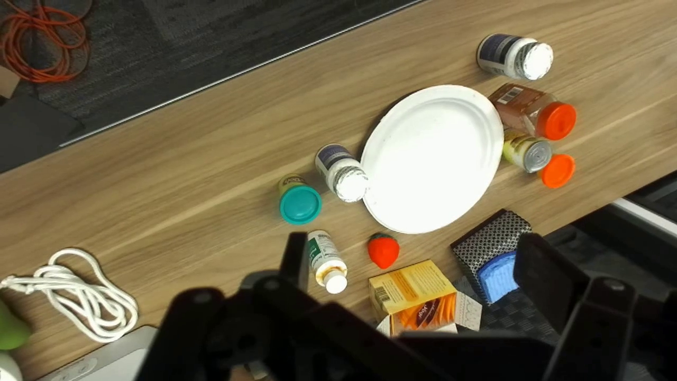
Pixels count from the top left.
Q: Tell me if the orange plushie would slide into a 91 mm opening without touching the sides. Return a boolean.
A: True
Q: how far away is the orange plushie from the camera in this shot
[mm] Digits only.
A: 549
